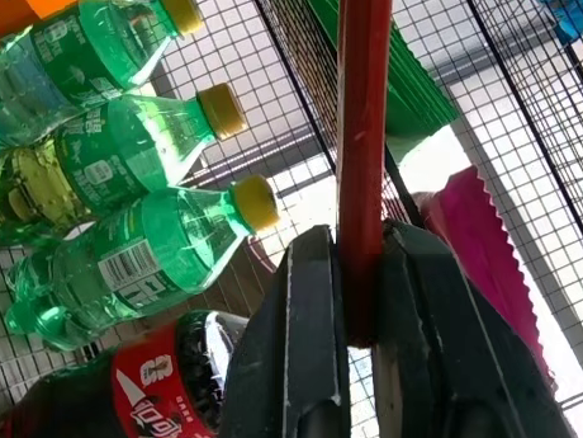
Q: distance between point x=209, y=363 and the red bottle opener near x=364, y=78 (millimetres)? 179 mm
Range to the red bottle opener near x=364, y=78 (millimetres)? 77 mm
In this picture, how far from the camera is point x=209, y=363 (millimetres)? 227 mm
